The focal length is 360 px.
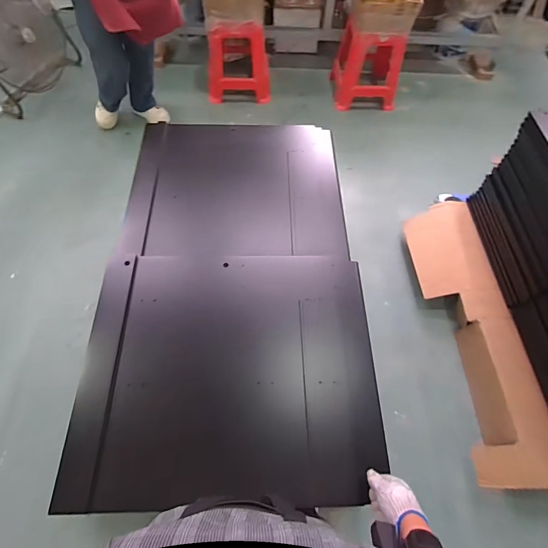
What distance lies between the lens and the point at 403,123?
2.290m

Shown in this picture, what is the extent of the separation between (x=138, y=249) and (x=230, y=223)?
11.06 inches

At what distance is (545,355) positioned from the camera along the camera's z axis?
1330mm

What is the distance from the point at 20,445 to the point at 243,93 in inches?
87.36

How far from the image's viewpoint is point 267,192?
1.182 meters

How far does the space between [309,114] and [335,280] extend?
163.1 cm

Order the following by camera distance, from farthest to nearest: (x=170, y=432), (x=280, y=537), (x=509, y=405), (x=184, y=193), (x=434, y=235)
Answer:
(x=434, y=235), (x=509, y=405), (x=184, y=193), (x=170, y=432), (x=280, y=537)

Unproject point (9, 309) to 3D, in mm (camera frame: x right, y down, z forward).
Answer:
(-1227, 163, 1649)

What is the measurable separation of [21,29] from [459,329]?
2.755 meters

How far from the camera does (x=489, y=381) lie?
4.611 feet

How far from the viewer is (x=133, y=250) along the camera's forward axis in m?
0.991

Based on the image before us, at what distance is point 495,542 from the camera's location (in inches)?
48.67

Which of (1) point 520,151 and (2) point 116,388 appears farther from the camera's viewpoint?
(1) point 520,151

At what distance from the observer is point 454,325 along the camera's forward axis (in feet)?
5.294

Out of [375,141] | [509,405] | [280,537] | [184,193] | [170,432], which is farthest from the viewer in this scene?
[375,141]

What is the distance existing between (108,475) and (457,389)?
1.352m

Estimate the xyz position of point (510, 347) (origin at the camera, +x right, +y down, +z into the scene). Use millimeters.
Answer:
(957, 297, 1440)

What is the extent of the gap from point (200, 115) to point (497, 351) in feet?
6.758

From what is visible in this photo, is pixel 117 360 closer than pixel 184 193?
Yes

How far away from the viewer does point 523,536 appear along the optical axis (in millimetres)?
1261

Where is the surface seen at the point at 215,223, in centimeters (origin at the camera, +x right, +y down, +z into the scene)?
(-18.2, -15.8, 110.5)

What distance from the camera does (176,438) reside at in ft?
2.573

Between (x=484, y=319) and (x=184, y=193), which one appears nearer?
(x=184, y=193)
